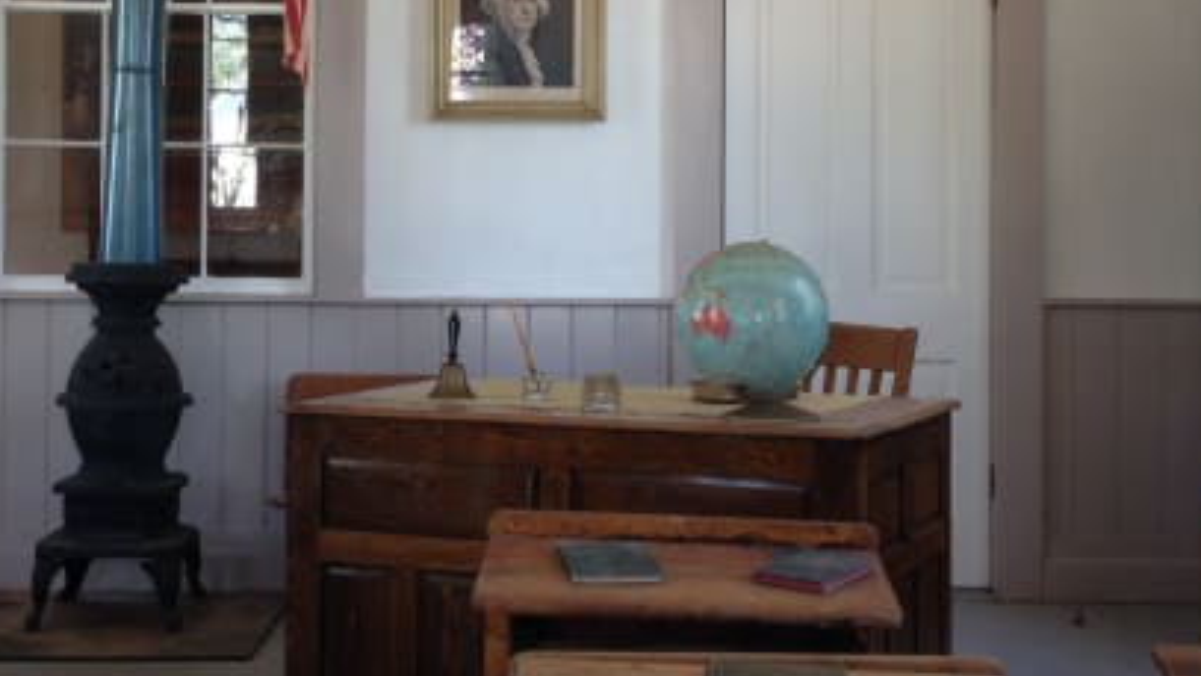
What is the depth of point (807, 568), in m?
2.664
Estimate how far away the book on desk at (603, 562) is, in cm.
269.7
